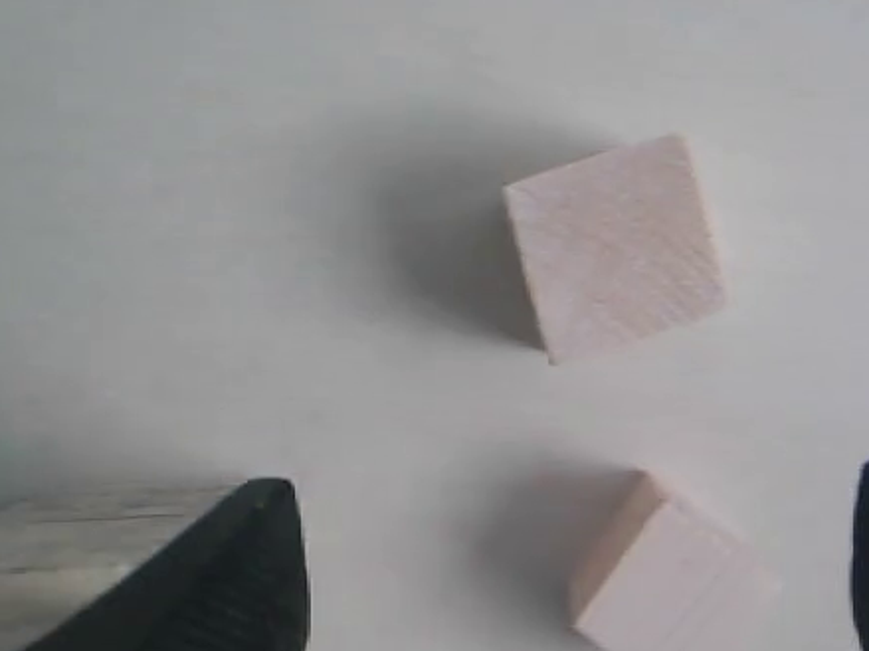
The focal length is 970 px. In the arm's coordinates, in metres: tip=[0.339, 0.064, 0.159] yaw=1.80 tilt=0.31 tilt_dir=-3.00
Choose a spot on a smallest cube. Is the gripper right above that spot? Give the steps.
Smallest cube: at (668, 594)
Going straight down, the gripper lands at: (538, 356)
Error right in the picture ≈ 0.034 m
Error up in the picture ≈ -0.056 m
Picture right, in the arm's axes = (cos(yaw), sin(yaw)) = (cos(1.80), sin(1.80)) = (-0.227, 0.974)
Picture up, in the arm's axes = (-sin(yaw), cos(yaw)) = (-0.974, -0.227)
Move = error right × picture right + error up × picture up = 0.034 × (-0.227, 0.974) + (-0.056) × (-0.974, -0.227) = (0.047, 0.046) m
New position = tip + move = (0.339, 0.064) + (0.047, 0.046) = (0.386, 0.110) m
Distance to move = √(0.047² + 0.046²) = 0.066 m
Lined up (within 0.02 m)? 0.066 ≥ 0.02, so no
